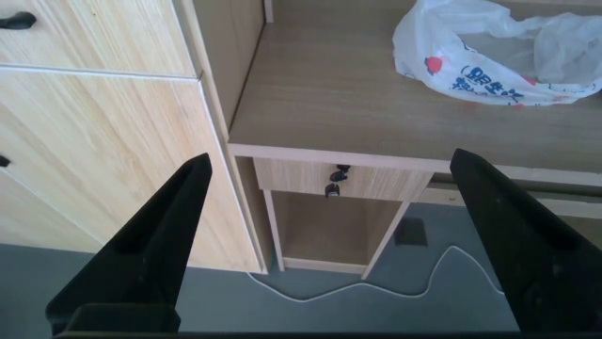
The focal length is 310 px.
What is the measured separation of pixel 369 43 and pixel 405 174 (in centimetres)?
27.1

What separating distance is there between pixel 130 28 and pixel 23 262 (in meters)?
1.175

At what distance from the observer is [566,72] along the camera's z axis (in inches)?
19.22

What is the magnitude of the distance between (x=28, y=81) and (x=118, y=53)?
148mm

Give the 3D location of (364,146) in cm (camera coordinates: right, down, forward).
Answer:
(9.6, -4.8, 44.9)

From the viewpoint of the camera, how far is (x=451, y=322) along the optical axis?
0.967 meters

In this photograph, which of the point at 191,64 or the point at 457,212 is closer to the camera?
the point at 191,64

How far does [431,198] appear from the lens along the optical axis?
551mm

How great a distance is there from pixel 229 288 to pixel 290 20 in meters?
0.814

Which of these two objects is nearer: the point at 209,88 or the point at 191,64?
the point at 191,64

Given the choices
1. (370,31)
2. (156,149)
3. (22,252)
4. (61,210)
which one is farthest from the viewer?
(22,252)

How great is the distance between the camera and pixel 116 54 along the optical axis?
13.53 inches

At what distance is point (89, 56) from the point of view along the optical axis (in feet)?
1.152

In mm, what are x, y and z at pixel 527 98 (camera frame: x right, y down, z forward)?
(340, -122, 453)

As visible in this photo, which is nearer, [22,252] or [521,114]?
[521,114]

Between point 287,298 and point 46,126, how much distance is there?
0.788 meters

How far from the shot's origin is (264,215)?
811 mm

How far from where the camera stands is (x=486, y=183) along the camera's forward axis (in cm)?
11.0

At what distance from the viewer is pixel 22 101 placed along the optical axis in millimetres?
418

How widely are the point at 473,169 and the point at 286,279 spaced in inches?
38.60

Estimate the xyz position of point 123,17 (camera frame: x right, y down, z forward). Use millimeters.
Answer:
(-174, -163, 306)

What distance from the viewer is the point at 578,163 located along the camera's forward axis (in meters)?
0.439

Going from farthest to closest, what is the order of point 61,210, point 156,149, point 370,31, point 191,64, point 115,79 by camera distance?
1. point 61,210
2. point 370,31
3. point 156,149
4. point 115,79
5. point 191,64
